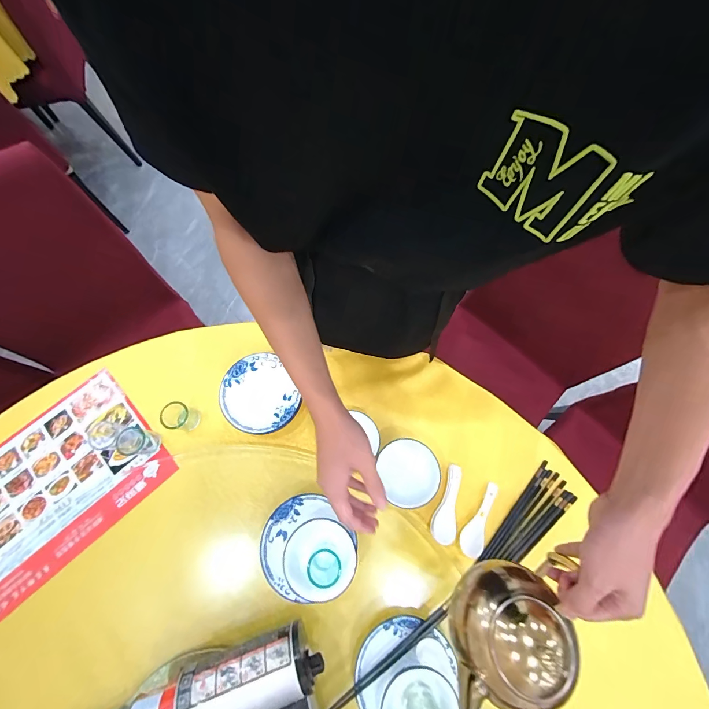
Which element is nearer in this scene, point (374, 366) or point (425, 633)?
point (425, 633)

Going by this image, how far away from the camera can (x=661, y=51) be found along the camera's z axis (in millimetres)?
219

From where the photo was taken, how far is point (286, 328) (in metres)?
0.398

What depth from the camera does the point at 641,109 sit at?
231 mm

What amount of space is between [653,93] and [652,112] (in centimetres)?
1.2

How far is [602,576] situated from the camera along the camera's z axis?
1.001ft

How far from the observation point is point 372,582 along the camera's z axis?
0.586 metres

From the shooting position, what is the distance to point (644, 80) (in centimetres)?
22.9

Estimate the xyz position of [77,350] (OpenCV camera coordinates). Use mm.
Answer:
(-792, -11, 931)

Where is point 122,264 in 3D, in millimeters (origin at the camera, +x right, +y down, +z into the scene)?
(-705, -273, 990)

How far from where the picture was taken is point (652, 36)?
0.223 metres

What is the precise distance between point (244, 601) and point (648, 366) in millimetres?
692

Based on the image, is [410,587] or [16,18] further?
[16,18]

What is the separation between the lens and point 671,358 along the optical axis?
0.314 m

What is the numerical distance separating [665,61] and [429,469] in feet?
1.821

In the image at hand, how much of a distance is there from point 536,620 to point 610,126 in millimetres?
474

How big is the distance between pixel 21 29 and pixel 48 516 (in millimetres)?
2033

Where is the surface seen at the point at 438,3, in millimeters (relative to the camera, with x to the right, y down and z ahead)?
(78, -326, 303)

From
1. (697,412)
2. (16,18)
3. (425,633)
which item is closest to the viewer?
(697,412)

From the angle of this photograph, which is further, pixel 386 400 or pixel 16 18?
pixel 16 18

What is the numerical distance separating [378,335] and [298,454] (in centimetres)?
30.0

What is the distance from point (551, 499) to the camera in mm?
631

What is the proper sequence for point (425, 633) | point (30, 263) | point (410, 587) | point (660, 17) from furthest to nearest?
point (30, 263) → point (410, 587) → point (425, 633) → point (660, 17)
